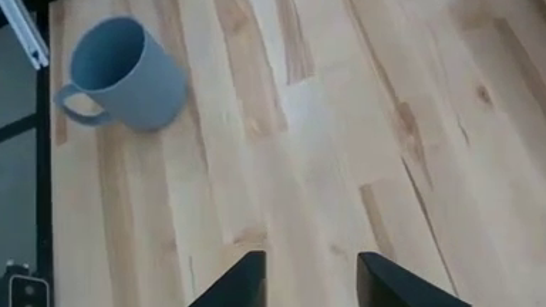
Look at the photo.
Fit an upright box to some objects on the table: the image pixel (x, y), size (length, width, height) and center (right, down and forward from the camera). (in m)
blue-gray mug: [135, 83], [0.104, 0.091, 0.089], [-0.144, -0.071, 0.481] m

